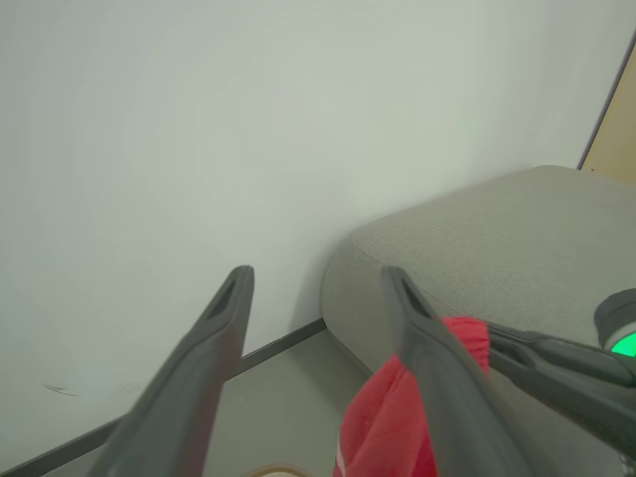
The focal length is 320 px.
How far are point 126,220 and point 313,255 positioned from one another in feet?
1.292

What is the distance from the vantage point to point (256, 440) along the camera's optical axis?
0.629 metres

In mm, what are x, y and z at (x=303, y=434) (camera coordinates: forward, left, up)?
(637, 30, -404)

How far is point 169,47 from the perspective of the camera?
0.398 metres

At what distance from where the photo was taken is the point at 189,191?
0.508 m

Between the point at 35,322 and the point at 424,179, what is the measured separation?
0.862 metres

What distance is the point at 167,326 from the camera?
0.592m

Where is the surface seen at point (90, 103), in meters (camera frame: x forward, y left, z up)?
(0.382, 0.268, 0.159)

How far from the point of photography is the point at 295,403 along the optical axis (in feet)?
2.286

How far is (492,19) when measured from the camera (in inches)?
26.86

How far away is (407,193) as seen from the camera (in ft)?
2.829

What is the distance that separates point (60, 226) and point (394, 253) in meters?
0.521

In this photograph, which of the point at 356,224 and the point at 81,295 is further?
the point at 356,224

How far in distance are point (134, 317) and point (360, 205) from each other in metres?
0.517

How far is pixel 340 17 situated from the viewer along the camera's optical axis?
0.508m

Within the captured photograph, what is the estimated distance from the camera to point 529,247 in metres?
0.610

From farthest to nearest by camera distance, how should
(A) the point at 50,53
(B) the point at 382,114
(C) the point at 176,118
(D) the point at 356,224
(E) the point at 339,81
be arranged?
(D) the point at 356,224, (B) the point at 382,114, (E) the point at 339,81, (C) the point at 176,118, (A) the point at 50,53

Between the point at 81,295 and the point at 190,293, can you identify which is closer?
the point at 81,295

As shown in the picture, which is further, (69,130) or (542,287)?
(542,287)

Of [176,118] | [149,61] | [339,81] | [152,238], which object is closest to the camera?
[149,61]

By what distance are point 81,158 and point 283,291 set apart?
463 millimetres

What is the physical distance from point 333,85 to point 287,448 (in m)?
0.695

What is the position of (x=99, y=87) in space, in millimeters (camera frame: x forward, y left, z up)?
(379, 255, 177)
